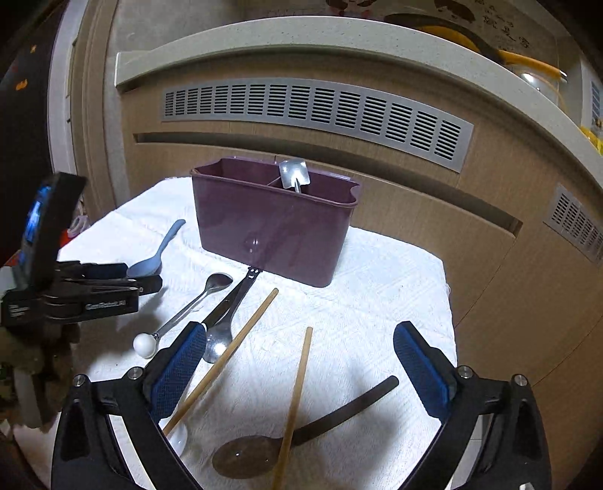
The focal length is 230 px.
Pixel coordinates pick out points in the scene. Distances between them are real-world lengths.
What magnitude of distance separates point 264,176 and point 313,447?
0.977ft

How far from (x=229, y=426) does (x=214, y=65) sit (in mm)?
511

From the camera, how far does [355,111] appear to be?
0.281 m

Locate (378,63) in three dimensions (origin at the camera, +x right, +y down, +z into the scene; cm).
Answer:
(10.9, -26.8, 22.7)

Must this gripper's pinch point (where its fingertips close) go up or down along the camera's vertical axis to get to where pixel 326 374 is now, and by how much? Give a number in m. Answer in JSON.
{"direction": "down", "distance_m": 0.066}

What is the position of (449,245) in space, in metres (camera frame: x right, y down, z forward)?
(0.250, -0.017, 0.332)

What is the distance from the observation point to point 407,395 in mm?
165

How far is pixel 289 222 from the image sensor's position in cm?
22.5

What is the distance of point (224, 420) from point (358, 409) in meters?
0.107

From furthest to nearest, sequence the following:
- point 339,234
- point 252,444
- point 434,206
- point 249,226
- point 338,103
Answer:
point 434,206 > point 338,103 > point 249,226 > point 339,234 > point 252,444

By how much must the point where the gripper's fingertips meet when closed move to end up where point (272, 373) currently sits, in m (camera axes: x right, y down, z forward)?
(-0.024, 0.062, 0.048)

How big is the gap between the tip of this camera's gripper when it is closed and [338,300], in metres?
0.129

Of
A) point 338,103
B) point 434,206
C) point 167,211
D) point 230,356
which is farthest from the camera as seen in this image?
point 167,211

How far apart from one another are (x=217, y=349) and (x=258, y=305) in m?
0.066

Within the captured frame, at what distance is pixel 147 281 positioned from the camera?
192 millimetres

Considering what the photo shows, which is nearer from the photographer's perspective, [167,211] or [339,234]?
[339,234]

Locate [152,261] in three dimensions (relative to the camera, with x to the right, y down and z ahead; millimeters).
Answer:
(-191, 7, 256)

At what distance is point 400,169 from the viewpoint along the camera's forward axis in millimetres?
310

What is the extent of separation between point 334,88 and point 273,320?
318mm

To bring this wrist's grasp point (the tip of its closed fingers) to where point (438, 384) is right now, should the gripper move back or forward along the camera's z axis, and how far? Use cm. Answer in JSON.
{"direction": "back", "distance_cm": 6.9}

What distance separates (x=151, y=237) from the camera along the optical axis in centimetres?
29.6

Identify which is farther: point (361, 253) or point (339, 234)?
point (361, 253)

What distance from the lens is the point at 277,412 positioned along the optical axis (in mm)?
150

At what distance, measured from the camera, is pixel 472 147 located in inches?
9.42

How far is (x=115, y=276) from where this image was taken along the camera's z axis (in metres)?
0.207

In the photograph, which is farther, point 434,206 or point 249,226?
point 434,206

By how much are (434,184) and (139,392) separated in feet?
1.276
